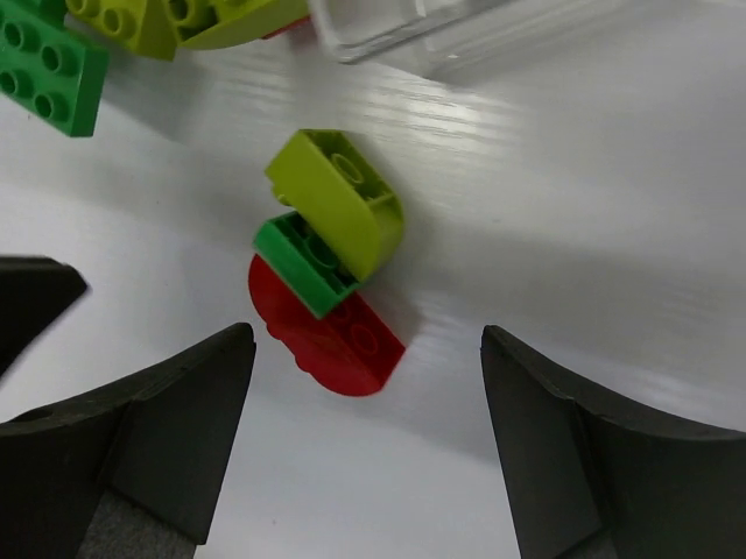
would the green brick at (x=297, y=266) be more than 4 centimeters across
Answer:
no
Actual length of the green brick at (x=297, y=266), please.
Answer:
3.3 centimeters
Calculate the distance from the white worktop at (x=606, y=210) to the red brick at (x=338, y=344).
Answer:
9.8 centimeters
